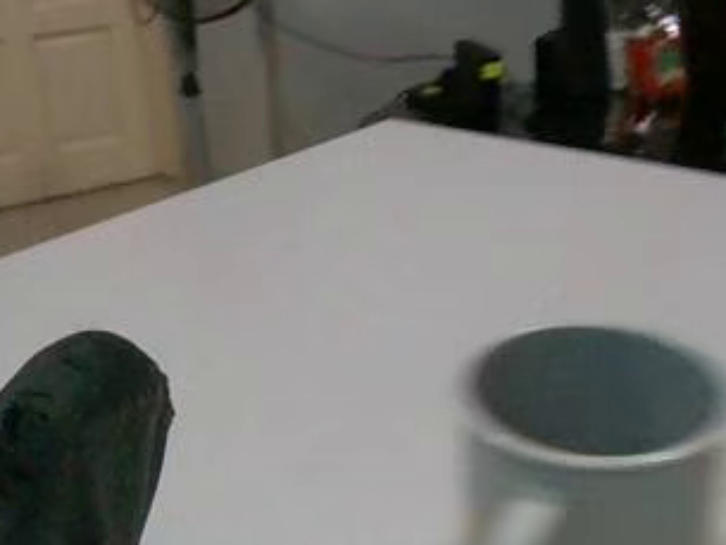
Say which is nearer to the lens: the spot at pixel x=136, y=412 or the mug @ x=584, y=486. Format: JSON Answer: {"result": "spot at pixel x=136, y=412"}
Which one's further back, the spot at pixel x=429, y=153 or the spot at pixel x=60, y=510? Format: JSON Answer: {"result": "spot at pixel x=429, y=153"}
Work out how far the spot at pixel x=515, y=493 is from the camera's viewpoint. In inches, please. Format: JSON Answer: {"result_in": 10.5}
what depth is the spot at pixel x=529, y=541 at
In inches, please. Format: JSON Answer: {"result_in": 10.5}
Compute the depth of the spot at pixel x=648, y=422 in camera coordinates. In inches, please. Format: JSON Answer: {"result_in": 12.1}
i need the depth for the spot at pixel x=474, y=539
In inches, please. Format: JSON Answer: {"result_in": 11.3}
